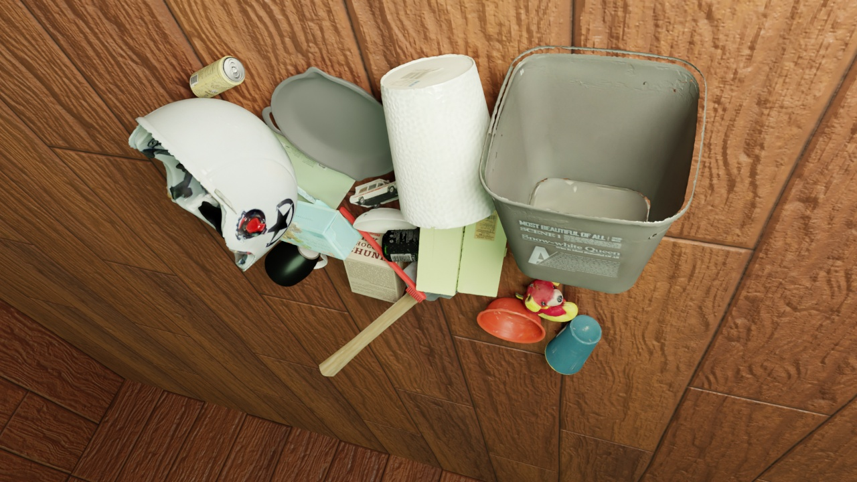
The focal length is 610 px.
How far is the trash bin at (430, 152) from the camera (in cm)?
70.0
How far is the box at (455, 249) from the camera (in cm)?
94.0
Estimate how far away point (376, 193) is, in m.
0.916
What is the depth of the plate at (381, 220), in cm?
99.5
